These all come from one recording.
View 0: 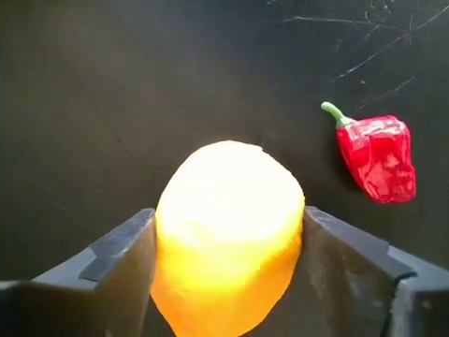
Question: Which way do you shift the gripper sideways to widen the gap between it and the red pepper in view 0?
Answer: left

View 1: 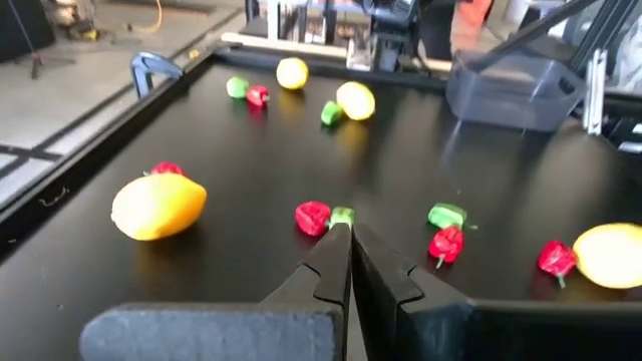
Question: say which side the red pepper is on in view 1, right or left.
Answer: right

